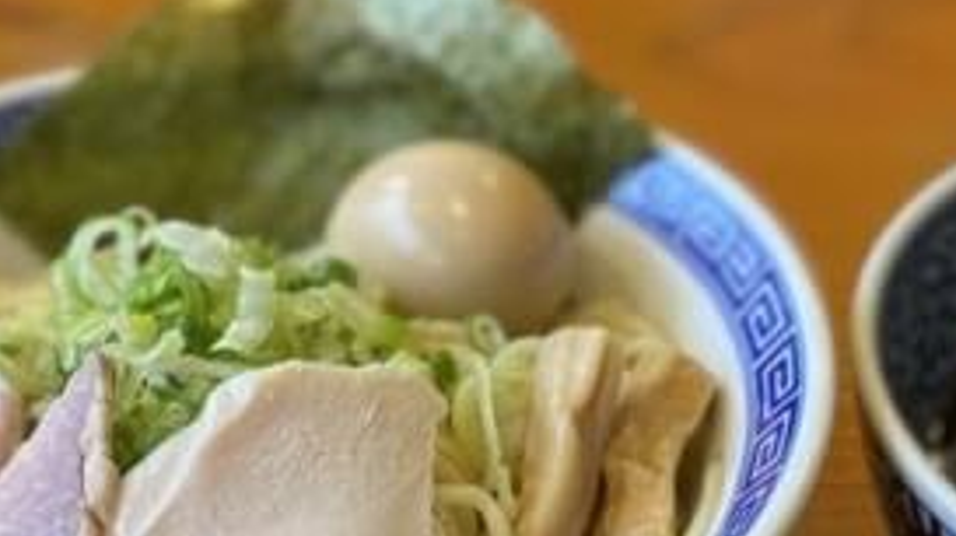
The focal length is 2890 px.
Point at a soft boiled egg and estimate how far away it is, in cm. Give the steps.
Pixel: (456, 232)
Opposite edges: (341, 194), (569, 271)
Apparent size = √((569 - 341)² + (271 - 194)²) = 241 px
Real size ≈ 4.3 cm
Distance = focal length · real size / apparent size = 2890 · 4.3 / 241 = 51.6 cm
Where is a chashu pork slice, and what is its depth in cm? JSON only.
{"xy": [281, 520], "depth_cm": 43.9}
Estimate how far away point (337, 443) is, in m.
0.446
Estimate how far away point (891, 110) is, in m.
0.686
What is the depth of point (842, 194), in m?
0.649
